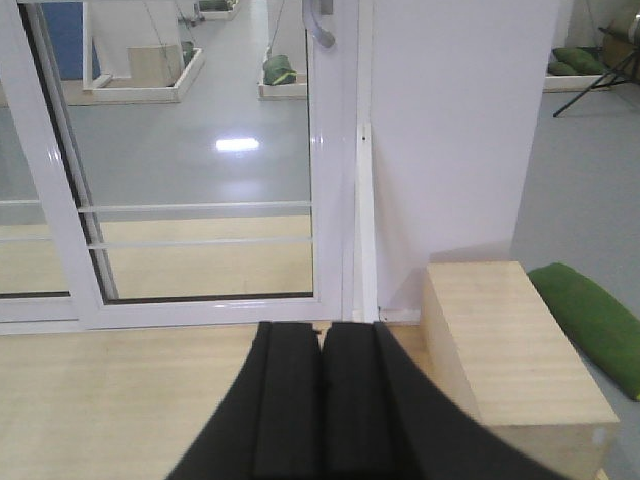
Which of the white wall @ [454, 118] and the spot at [175, 340] is at the greater distance from the camera?
A) the white wall @ [454, 118]
B) the spot at [175, 340]
B)
Am I right that the spot at [188, 208] is closer to the camera than the spot at [410, 435], or not?
A) Yes
B) No
B)
Which is further off, the spot at [87, 409] or the wooden box @ [505, 353]?
A) the wooden box @ [505, 353]
B) the spot at [87, 409]
B)
How much is the distance from the white wall @ [454, 118] to the wooden box @ [505, 353]?
A) 20.6 inches
B) 36.4 inches
A)
What is the Euclidean distance between the spot at [188, 208] and the spot at [478, 84]?
A) 28.8 inches
B) 40.9 inches
C) 14.2 inches
D) 20.2 inches
A)
How far off is the spot at [87, 409] from the spot at [66, 203]?
A) 29.8 inches
B) 73.9 inches
C) 18.9 inches
D) 46.9 inches
C)
Depth reading at the spot at [66, 203]?
A) 105.5 inches
B) 70.7 inches
C) 47.3 inches
D) 157.6 inches
C)
Tell me the distance between the spot at [175, 340] and the spot at [410, 435].
A) 22.5 inches
B) 34.9 inches
C) 53.9 inches
D) 14.6 inches
C)
